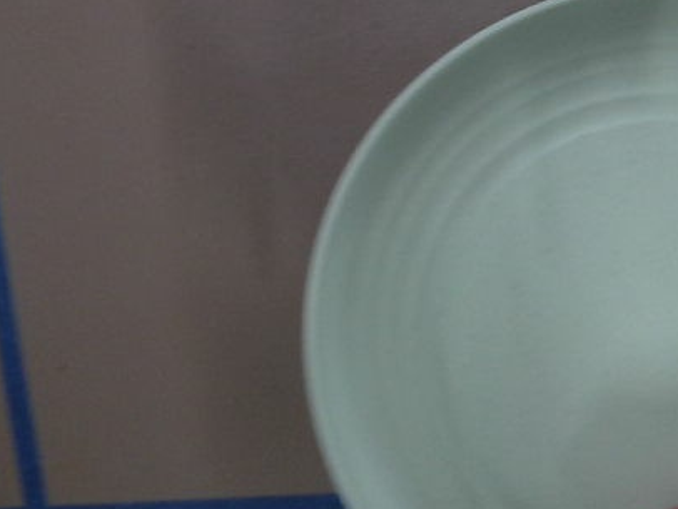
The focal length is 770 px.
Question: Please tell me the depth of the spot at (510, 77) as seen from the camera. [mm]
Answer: 230 millimetres

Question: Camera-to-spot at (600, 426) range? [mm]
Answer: 250 millimetres

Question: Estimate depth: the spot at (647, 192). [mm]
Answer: 239 millimetres

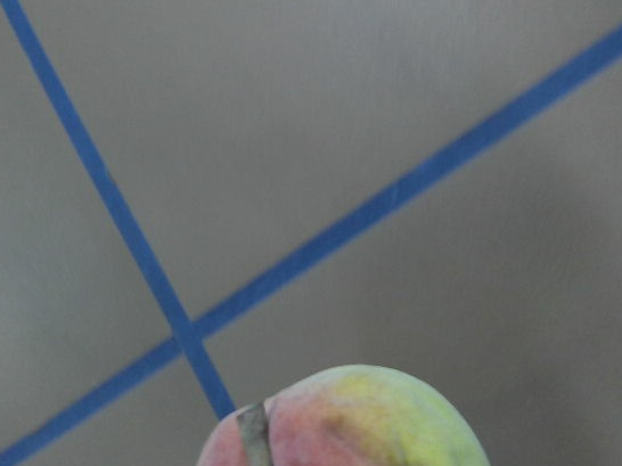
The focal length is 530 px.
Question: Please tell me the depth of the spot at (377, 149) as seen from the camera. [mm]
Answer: 216 millimetres

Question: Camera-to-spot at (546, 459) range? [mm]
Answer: 193 millimetres

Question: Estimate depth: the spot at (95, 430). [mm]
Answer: 247 millimetres

